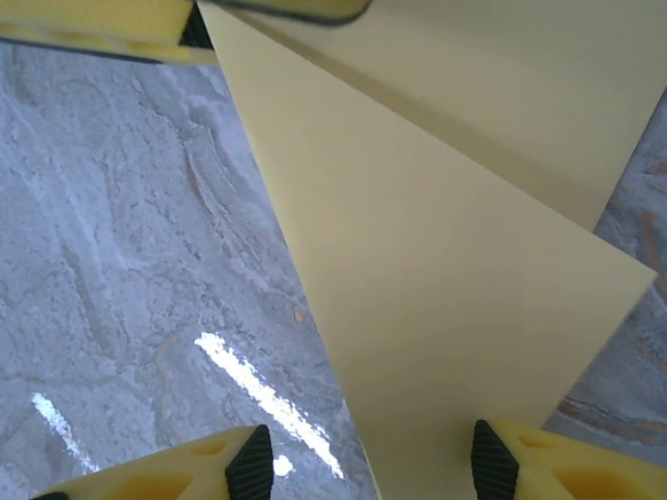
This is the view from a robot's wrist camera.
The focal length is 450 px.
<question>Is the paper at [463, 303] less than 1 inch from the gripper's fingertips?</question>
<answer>No</answer>
